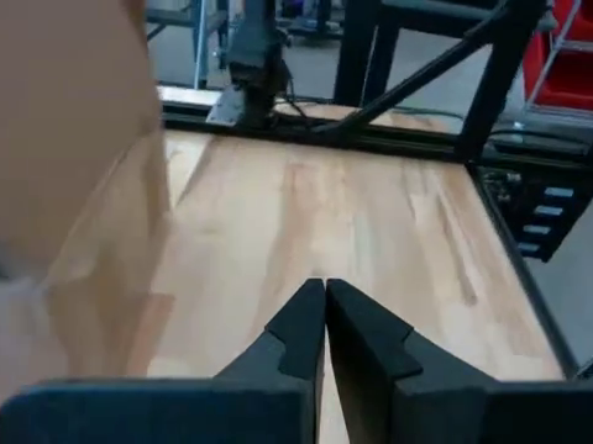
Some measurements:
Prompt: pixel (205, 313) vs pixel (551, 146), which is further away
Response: Pixel (551, 146).

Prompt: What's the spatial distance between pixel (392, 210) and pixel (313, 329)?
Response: ~19.8 inches.

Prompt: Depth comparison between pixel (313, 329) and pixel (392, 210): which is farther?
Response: Pixel (392, 210).

